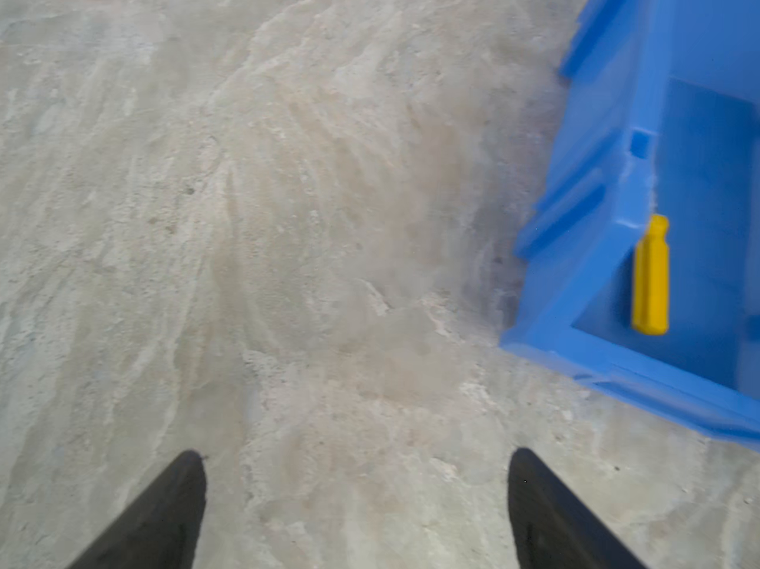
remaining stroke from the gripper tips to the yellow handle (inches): 5.0
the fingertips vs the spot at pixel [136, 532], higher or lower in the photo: higher
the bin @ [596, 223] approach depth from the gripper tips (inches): 2.9
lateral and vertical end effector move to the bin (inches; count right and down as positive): (+3.6, -1.0)
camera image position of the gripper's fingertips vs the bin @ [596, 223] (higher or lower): lower
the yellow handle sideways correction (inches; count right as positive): +6.5
